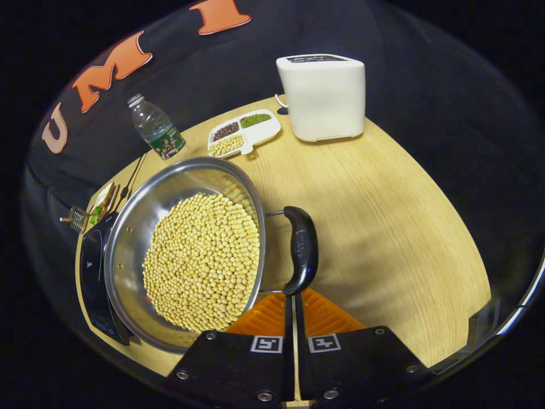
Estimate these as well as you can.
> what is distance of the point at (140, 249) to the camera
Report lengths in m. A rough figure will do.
About 0.23 metres.
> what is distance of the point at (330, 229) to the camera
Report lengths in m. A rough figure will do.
About 0.19 metres.
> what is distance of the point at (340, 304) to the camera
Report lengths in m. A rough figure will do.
About 0.14 metres.
